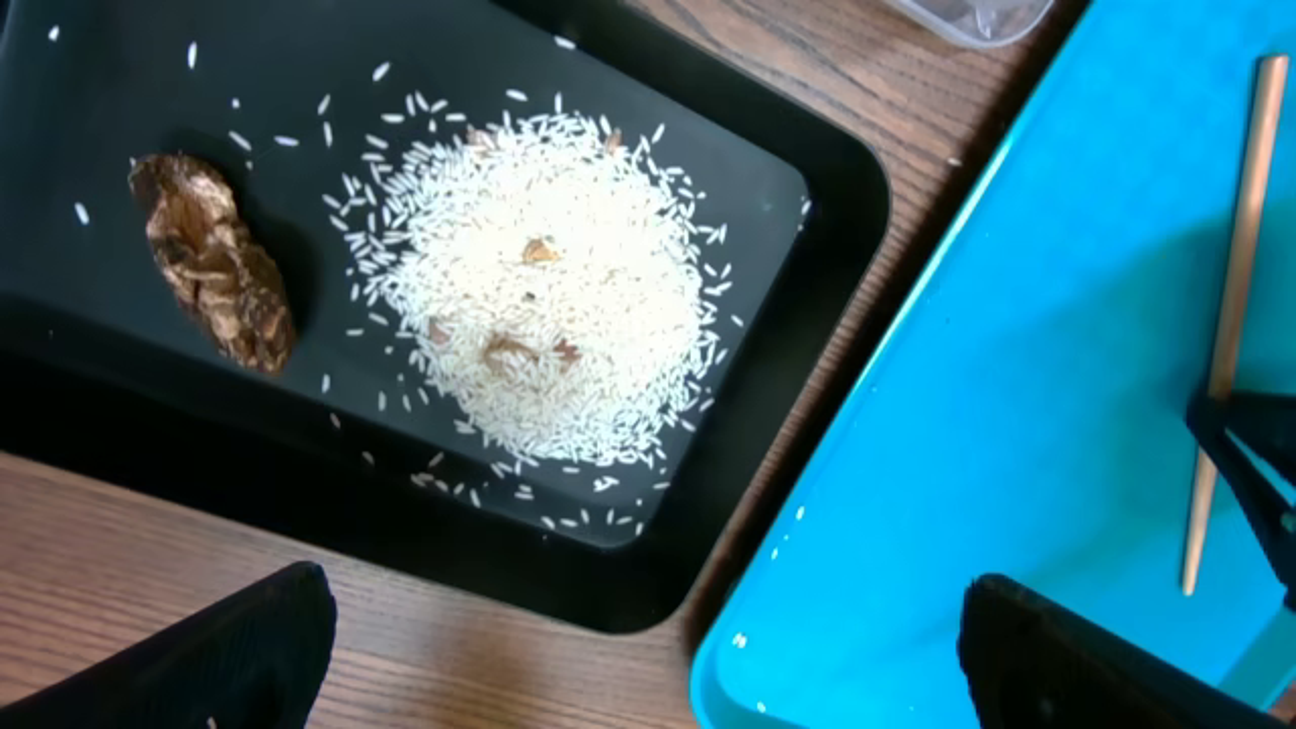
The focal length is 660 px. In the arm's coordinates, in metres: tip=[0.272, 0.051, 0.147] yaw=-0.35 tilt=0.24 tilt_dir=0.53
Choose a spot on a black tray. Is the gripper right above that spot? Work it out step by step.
Black tray: pixel (132, 408)
Where the gripper would land: (585, 349)
Error right in the picture ≈ -0.151 m
Error up in the picture ≈ -0.017 m
Picture right, in the arm's axes = (cos(yaw), sin(yaw)) = (cos(-0.35), sin(-0.35)) = (0.939, -0.343)
Picture up, in the arm's axes = (-sin(yaw), cos(yaw)) = (0.343, 0.939)
Move = error right × picture right + error up × picture up = -0.151 × (0.939, -0.343) + (-0.017) × (0.343, 0.939) = (-0.148, 0.036) m
Target = tip + move = (0.272, 0.051) + (-0.148, 0.036) = (0.124, 0.087) m
Length of the move = √((-0.148)² + 0.036²) = 0.152 m
Lined up (within 0.02 m)? 0.152 ≥ 0.02, so no
